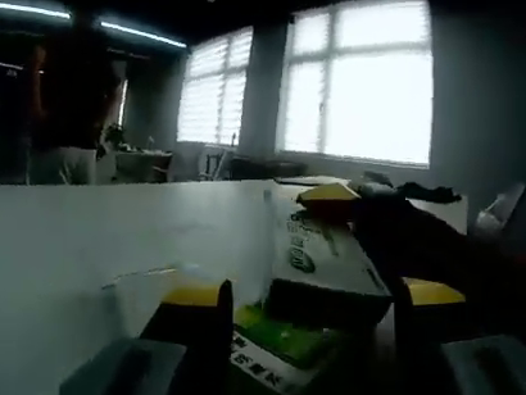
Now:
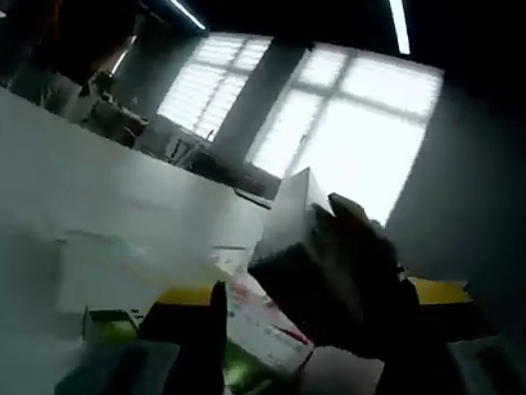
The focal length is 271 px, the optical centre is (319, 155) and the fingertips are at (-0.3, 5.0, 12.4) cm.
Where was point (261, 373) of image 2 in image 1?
[328, 342]
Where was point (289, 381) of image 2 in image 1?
[362, 342]
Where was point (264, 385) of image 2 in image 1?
[333, 354]
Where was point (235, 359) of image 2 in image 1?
[301, 333]
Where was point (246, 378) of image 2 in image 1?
[314, 350]
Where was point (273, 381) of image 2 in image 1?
[341, 346]
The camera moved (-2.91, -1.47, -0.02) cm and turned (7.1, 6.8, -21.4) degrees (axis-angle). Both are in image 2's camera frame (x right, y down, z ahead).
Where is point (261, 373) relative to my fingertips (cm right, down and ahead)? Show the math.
In image 1: (328, 342)
Lens distortion: too large to triangulate
Estimated depth ≈ 18.0 cm
Right of the camera ≈ -5.2 cm
Down from the camera ≈ 19.6 cm
From the fingertips = (right, down, depth) - fingertips = (-5.2, 19.6, 18.0) - (-0.3, 5.0, 12.4) = (-4.9, 14.6, 5.6) cm
Between the fingers? no
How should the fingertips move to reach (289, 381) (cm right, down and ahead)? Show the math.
In image 1: (362, 342)
Lens distortion: large, but it mostly cancels out here
With the camera's turn undone = (362, 342) rotated by (-7.1, -6.8, 21.4) degrees = (248, 394)
Disparity in x = 248 - 289 = -41 px
Pixels from centre = 248 - 319 = -71 px
Depth = (focal length × move right - pixels from centre × move ahead) / disparity = (271 × (-2.91) - (-71) × (-0.02)) / (-41) = (-788.61 - 1.42) / (-41) = -790.03 / (-41) = 19.3 cm
Right of the camera ≈ -2.9 cm
Down from the camera ≈ 21.9 cm
From the fingertips = (right, down, depth) - fingertips = (-2.9, 21.9, 19.3) - (-0.3, 5.0, 12.4) = (-2.6, 16.9, 6.9) cm
Between the fingers? no
